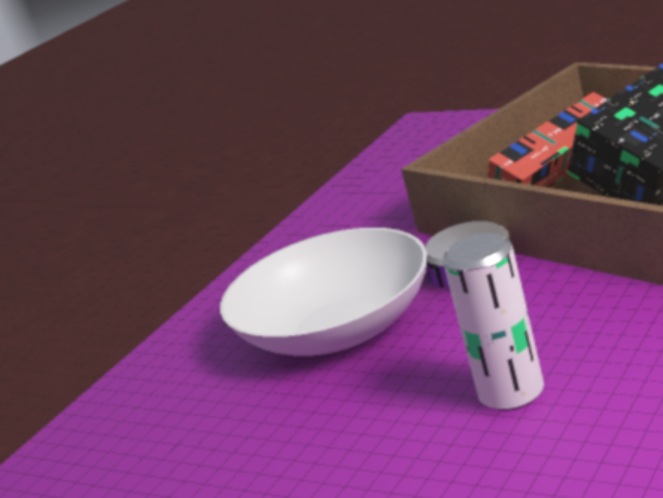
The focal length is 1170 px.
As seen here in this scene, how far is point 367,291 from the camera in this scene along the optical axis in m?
1.139

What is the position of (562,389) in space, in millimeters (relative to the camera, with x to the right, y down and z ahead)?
(182, 111, 908)

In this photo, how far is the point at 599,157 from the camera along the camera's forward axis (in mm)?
1119

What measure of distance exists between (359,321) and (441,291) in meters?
0.139

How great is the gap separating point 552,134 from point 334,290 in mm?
301

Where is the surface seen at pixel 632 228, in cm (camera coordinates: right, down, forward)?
(26.2, -1.8, 100.1)

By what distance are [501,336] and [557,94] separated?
0.546m

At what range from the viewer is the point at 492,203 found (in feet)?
3.697

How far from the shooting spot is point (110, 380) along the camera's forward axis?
3.717ft

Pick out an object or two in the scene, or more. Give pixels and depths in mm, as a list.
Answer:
- can [493, 321]: 865 mm
- bowl [327, 291]: 1155 mm
- box [659, 134]: 1104 mm

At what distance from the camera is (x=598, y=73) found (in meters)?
1.335

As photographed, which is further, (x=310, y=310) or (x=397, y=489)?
(x=310, y=310)

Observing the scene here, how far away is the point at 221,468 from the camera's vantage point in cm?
94.6

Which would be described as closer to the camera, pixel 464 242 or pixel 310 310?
pixel 464 242

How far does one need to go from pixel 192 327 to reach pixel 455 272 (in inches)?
16.01

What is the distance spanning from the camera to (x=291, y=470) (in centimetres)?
91.6

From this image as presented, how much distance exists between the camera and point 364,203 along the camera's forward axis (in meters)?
1.352
